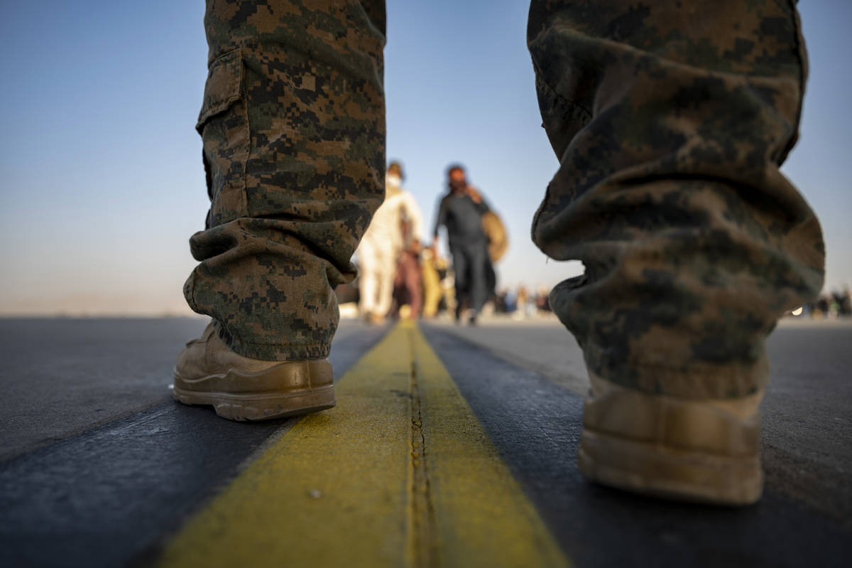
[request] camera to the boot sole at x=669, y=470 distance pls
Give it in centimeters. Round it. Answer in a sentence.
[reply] From the viewpoint of this photo, the boot sole at x=669, y=470 is 28 cm away.
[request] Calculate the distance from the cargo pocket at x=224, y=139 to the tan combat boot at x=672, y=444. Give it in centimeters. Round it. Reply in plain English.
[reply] Straight-line distance, the cargo pocket at x=224, y=139 to the tan combat boot at x=672, y=444: 38 cm.
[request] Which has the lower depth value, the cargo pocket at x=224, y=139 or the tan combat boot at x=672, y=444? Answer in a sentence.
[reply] Between the cargo pocket at x=224, y=139 and the tan combat boot at x=672, y=444, the one closer to the camera is the tan combat boot.
